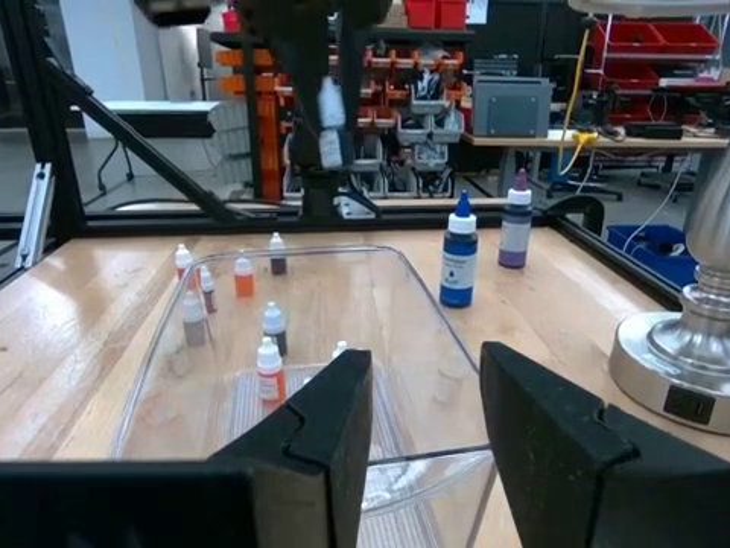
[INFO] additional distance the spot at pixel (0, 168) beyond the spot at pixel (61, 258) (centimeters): 304.7
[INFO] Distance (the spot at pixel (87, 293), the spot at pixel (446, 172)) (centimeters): 195.3
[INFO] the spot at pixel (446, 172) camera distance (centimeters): 230.0
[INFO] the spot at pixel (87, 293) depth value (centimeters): 53.8
